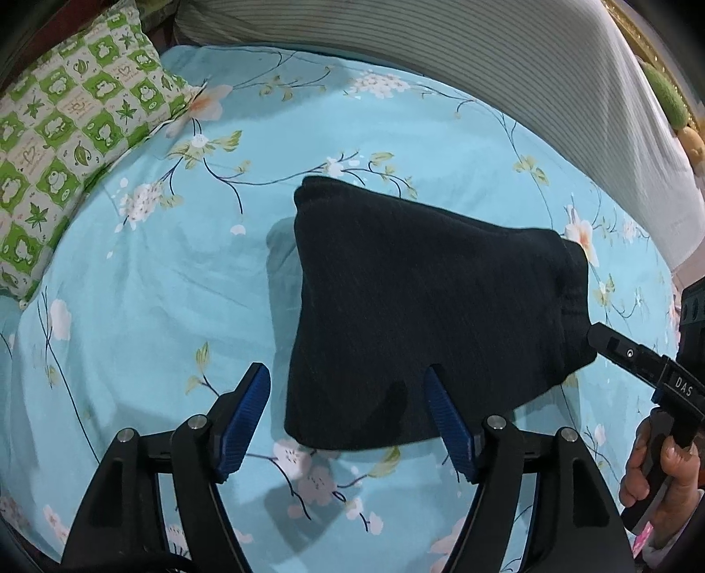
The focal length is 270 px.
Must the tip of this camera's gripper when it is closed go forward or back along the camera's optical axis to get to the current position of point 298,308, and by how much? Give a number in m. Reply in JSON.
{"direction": "forward", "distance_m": 0.052}

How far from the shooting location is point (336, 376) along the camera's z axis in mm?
126

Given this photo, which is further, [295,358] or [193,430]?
[295,358]

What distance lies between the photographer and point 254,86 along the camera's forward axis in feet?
0.796

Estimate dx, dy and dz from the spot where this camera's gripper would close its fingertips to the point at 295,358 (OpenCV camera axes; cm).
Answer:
(-2.7, -0.2, 0.9)

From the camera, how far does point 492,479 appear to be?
0.160 feet

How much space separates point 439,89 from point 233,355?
1.266 ft

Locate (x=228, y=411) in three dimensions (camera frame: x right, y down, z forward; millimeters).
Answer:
(-40, 38, 79)

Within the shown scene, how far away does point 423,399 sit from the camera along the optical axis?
5.10 inches

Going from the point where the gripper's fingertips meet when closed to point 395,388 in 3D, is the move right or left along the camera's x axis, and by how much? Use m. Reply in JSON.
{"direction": "right", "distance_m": 0.024}

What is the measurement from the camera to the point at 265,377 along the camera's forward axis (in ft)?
0.361

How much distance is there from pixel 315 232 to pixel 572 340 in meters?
0.195

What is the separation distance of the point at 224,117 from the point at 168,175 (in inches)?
3.82

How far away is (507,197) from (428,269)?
20.3cm

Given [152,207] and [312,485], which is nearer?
[312,485]

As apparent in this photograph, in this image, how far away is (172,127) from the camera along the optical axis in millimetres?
212

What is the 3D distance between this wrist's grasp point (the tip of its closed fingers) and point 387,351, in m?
0.022

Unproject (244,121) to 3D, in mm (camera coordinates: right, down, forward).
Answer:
(-109, -184, 229)

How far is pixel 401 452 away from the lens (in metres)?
0.158

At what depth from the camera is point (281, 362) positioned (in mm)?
168

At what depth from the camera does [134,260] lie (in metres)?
0.163

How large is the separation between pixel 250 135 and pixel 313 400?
0.248 meters

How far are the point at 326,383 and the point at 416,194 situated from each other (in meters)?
0.190

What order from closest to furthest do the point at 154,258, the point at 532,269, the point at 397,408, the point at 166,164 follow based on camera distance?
the point at 397,408 < the point at 532,269 < the point at 154,258 < the point at 166,164

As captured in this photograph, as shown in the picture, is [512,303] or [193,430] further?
[512,303]

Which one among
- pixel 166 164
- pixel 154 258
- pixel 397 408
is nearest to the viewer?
pixel 397 408

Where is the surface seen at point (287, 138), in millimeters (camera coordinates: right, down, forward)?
(-59, -156, 232)
